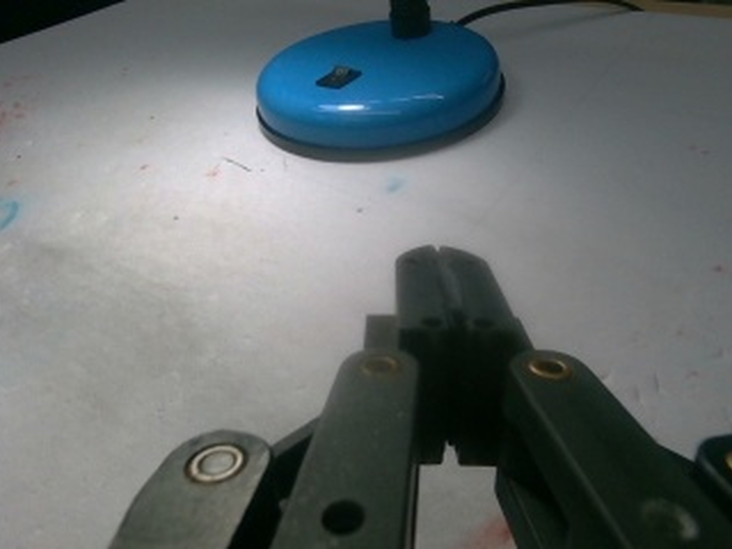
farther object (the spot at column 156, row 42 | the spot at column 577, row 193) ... The spot at column 156, row 42
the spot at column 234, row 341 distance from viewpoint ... 171 mm
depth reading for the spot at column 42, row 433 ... 155 mm
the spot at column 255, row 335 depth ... 172 mm
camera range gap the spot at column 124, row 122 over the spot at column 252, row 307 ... 136 mm
